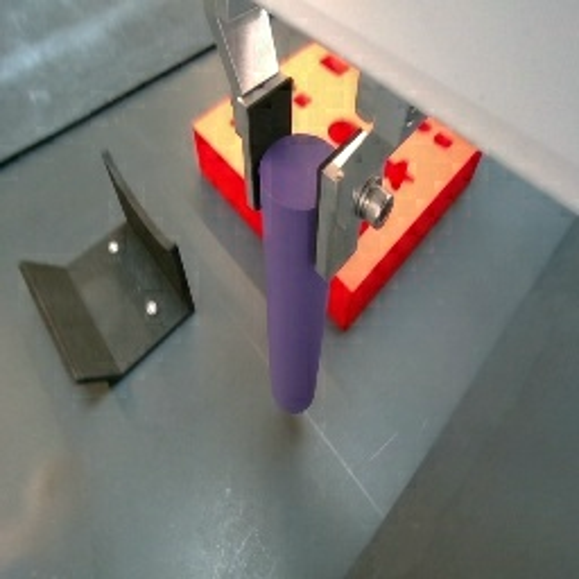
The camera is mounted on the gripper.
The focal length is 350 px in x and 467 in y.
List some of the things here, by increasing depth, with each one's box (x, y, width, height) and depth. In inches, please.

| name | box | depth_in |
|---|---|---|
| black plastic bracket | [20, 152, 175, 232] | 13.0 |
| red block with holes | [192, 45, 287, 285] | 13.9 |

